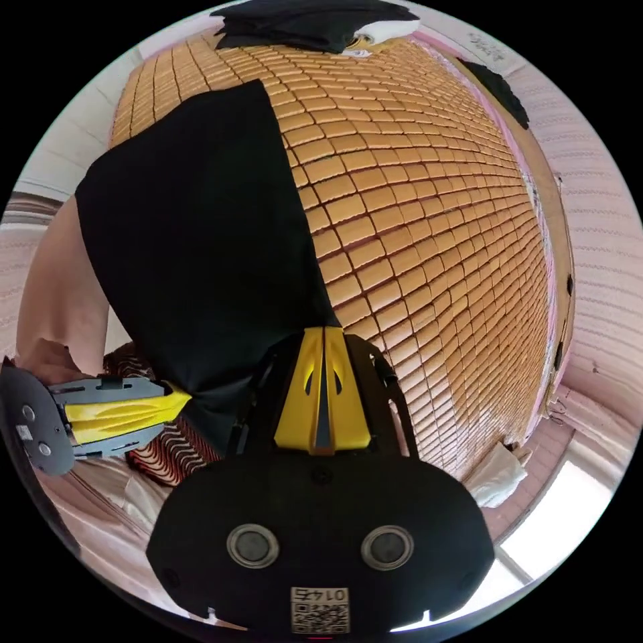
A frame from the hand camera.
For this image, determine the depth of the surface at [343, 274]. I'd say 17.7 cm.
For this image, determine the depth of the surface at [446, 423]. I'd say 26.7 cm.
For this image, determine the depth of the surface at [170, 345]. I'd say 14.8 cm.
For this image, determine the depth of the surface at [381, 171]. I'd say 15.9 cm.
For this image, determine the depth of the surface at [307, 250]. I'd say 15.7 cm.
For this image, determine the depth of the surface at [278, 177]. I'd say 13.3 cm.
